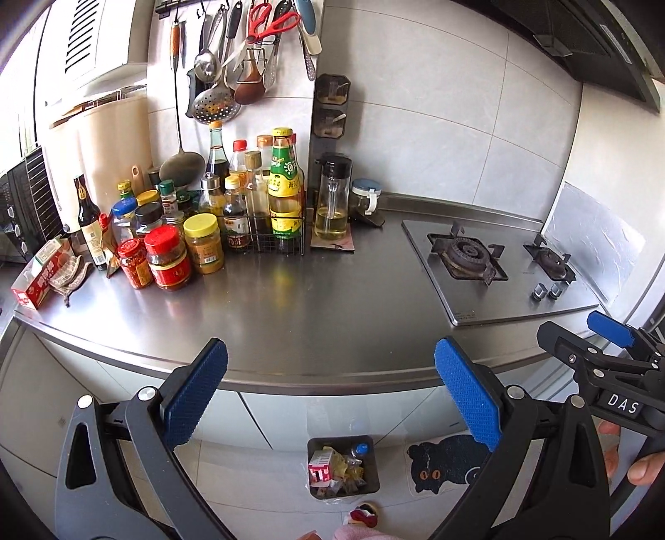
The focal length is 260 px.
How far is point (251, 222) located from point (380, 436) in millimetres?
732

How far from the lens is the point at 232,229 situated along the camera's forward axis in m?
0.51

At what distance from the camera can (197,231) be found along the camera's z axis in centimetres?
42.5

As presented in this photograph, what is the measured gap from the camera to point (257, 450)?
82.9 cm

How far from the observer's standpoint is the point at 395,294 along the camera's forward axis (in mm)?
497

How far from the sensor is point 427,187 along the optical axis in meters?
0.79

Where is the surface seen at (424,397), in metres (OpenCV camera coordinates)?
(0.194, 0.277, 0.468)

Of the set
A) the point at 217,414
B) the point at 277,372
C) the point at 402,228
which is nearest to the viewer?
the point at 277,372

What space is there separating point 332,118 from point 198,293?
508 mm

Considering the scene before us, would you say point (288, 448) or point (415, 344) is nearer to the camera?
point (415, 344)

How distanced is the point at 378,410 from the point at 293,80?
75.5 cm

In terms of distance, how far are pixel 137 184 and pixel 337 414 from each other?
71.5cm

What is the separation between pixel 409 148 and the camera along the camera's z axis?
2.293ft

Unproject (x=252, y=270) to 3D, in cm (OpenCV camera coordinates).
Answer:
(-16.6, 0.7, 51.1)

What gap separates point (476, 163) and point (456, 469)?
1.27m

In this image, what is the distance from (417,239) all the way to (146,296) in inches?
26.15

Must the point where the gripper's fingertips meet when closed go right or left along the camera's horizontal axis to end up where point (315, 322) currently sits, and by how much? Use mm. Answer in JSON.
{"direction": "left", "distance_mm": 29}

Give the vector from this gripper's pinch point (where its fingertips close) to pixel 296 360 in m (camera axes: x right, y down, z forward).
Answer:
(-0.054, 0.105, 0.231)

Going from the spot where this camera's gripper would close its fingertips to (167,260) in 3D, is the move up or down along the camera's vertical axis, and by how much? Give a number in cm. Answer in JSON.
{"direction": "up", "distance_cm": 4.7}

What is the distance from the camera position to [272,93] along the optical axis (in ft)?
1.56

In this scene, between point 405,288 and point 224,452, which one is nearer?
point 405,288

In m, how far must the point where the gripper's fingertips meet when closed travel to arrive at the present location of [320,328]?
0.29

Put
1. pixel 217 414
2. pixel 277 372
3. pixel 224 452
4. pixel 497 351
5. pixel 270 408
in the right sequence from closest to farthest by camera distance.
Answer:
1. pixel 277 372
2. pixel 497 351
3. pixel 270 408
4. pixel 217 414
5. pixel 224 452

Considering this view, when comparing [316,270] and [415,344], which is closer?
[415,344]

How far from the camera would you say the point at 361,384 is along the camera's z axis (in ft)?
1.12

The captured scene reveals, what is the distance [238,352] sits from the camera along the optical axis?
35.9 centimetres

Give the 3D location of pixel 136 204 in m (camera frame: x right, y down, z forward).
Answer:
(-0.416, -0.134, 0.413)
